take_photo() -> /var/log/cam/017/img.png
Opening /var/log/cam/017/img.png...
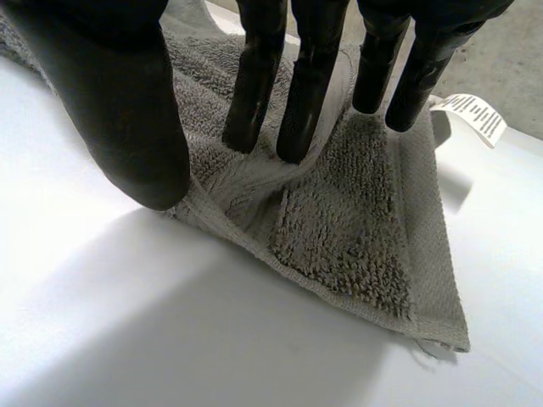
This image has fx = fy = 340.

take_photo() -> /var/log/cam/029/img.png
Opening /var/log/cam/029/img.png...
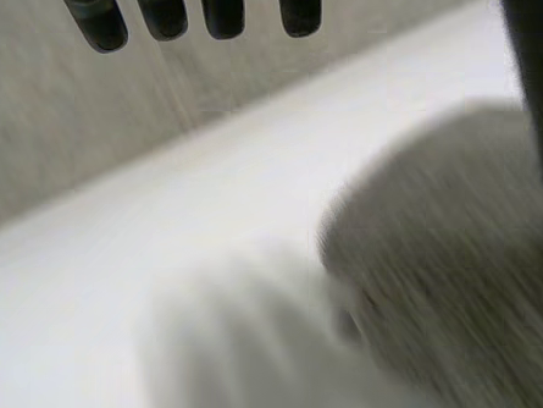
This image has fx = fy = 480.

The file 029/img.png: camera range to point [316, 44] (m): 0.738
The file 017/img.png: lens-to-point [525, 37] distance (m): 0.483
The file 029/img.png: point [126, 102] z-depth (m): 0.650
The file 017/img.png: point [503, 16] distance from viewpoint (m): 0.489
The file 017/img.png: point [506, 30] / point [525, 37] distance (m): 0.025
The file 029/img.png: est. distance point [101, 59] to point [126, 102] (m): 0.063
